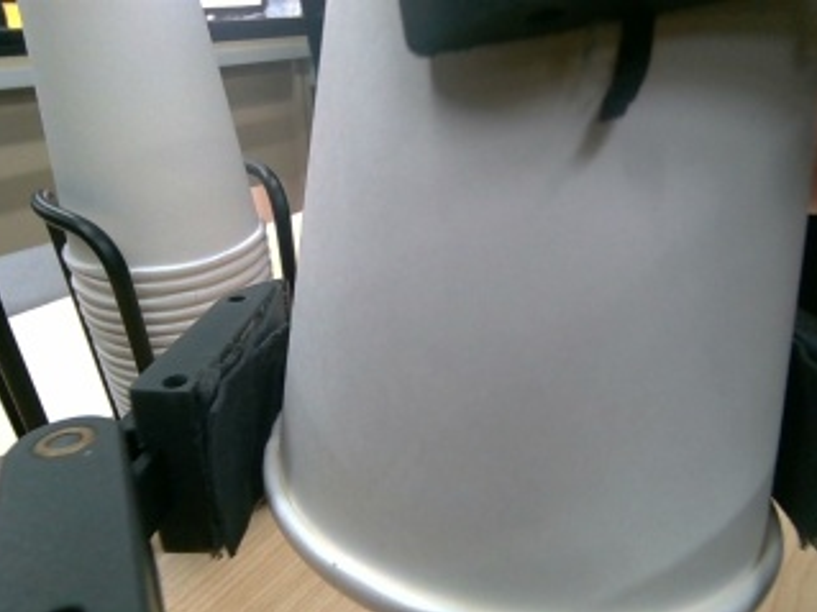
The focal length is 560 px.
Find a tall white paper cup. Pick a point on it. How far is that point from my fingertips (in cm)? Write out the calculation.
Where the fingertips would meet: at (487, 317), depth ≈ 11.2 cm
Tall white paper cup: at (523, 454), depth ≈ 5.8 cm
Forward = object depth - fingertip depth = 5.8 - 11.2 = -5.4 cm
Right of the fingertips ≈ -0.1 cm
Down from the fingertips ≈ 1.3 cm
Distance = sqrt(forward^2 + right^2 + down^2) = sqrt((-5.4)^2 + (-0.1)^2 + 1.3^2) = 5.6 cm
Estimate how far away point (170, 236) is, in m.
0.193
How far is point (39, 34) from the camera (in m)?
0.168
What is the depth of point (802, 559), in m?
0.218
